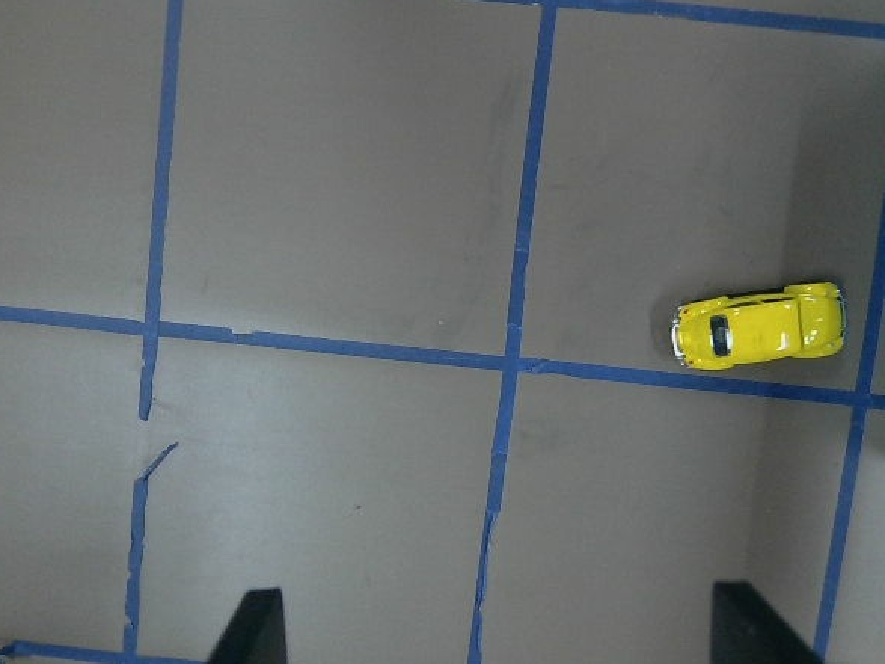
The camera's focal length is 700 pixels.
How far ahead, along the approach direction, is the car near 718,332 from the gripper fingers? (Unit: millimeters) -> 288
What planar move lines the claw up with the car near 718,332, no forward motion? (Unit: millimeters) -> right by 163, up by 41
